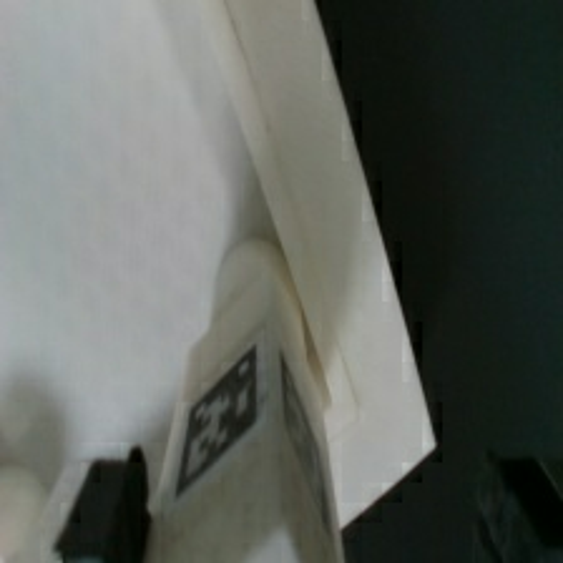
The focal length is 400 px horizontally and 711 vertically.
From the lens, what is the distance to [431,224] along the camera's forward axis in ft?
0.495

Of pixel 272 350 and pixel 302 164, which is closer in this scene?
pixel 272 350

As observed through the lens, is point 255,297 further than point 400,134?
No

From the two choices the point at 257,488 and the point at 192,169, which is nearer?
the point at 257,488

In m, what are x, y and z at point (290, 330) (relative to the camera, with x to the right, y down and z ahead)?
(0.001, 0.008, 0.111)

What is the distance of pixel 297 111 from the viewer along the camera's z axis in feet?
0.368

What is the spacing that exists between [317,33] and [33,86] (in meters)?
0.095

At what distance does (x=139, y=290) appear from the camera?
0.486ft

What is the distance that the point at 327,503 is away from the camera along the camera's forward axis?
8.9 centimetres

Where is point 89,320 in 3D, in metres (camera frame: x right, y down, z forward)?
(-0.074, 0.009, 0.150)

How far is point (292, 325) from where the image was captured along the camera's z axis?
11.9 cm

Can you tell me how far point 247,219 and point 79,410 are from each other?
0.080 m

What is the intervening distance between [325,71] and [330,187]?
1.9 centimetres

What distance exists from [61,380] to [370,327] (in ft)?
0.387

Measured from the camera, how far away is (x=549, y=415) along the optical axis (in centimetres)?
17.1

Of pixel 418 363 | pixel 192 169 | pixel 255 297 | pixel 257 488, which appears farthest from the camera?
pixel 418 363

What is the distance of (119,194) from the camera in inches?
5.53

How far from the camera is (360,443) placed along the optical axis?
13.6cm

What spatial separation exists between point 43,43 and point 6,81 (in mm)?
15

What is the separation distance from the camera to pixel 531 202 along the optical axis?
0.151m

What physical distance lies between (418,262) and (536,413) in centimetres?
6.9

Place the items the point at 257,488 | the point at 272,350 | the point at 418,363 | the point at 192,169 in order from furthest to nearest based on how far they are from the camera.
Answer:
the point at 418,363 > the point at 192,169 > the point at 272,350 > the point at 257,488

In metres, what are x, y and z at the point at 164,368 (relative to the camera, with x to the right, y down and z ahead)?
(-0.047, 0.020, 0.155)
